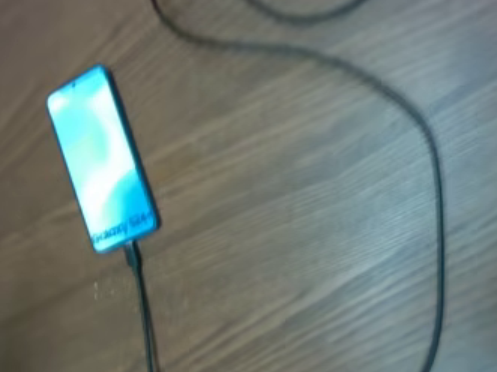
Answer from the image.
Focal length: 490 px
The phone is at a depth of 44.0cm.
The real-world length of the phone comes to approximately 15.5cm.
